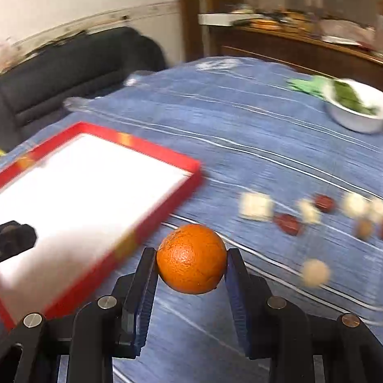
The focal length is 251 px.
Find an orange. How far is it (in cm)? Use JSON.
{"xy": [191, 258], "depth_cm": 10.3}
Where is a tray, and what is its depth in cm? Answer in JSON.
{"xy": [152, 147], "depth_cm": 31.9}
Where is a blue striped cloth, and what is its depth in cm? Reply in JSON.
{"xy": [274, 126], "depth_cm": 37.4}
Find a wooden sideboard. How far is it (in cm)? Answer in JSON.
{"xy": [335, 52], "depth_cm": 61.0}
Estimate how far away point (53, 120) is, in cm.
102.0
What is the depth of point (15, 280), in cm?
20.3
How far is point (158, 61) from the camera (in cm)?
129.3
